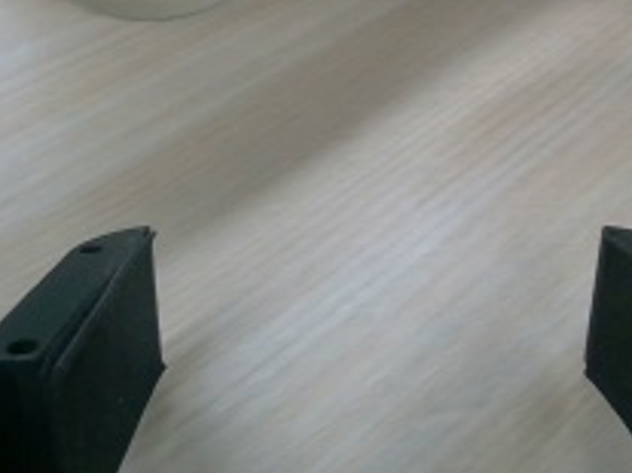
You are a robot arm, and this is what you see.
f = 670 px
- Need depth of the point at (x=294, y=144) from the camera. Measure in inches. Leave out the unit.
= 5.5
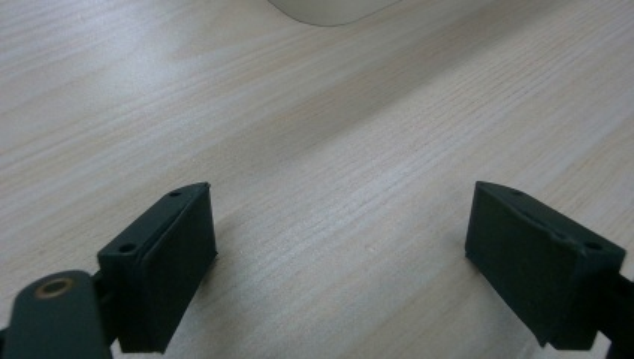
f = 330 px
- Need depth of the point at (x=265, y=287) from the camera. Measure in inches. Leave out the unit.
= 3.9
